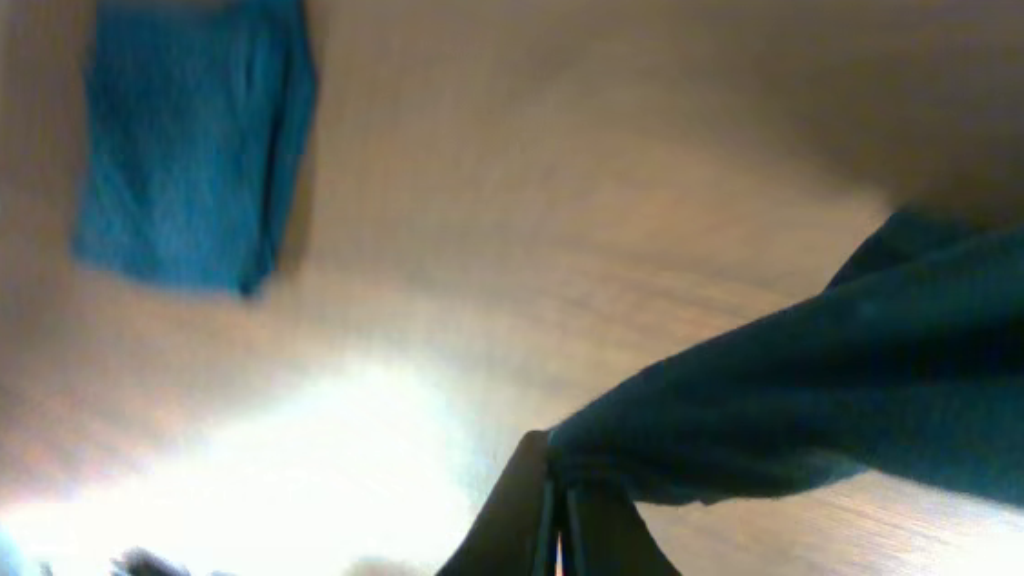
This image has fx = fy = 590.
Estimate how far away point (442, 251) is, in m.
0.425
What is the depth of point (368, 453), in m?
0.448
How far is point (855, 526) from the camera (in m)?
0.309
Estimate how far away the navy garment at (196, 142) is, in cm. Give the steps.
Actual size ≈ 23.8 cm
Endpoints: (185, 290), (207, 9)
Size in pixels = sqrt((207 - 185)^2 + (290 - 9)^2) = 282 px
Distance = focal length * actual size / size in pixels = 590 * 23.8 / 282 = 49.8 cm
